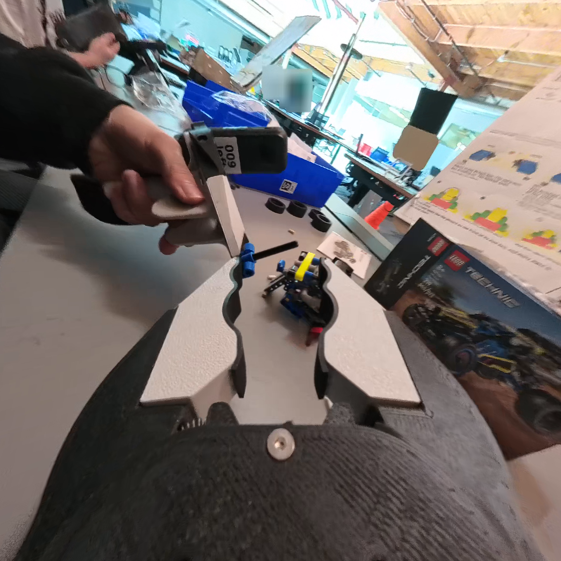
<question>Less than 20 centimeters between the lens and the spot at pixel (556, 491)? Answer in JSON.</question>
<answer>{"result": false}</answer>
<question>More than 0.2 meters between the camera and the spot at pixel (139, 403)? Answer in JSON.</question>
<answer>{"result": false}</answer>
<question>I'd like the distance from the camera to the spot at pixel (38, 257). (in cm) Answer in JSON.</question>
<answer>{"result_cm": 20.0}</answer>
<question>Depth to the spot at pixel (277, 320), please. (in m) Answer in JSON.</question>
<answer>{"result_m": 0.264}</answer>
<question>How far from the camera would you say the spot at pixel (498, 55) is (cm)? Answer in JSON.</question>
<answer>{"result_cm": 449.5}</answer>
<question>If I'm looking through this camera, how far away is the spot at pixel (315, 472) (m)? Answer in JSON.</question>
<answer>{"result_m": 0.046}</answer>
